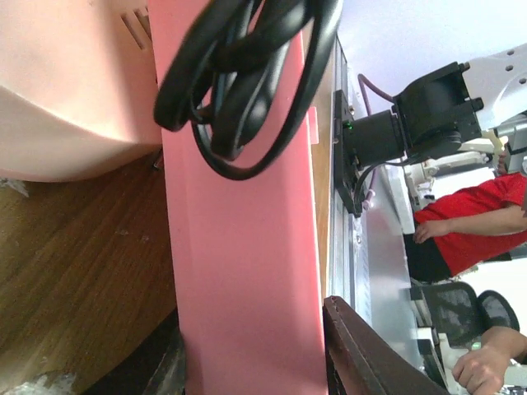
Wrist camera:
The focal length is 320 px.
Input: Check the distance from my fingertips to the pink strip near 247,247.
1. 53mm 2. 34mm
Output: 2
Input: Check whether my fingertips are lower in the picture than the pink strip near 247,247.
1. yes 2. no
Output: 1
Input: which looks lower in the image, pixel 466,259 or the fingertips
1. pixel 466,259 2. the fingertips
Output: 2
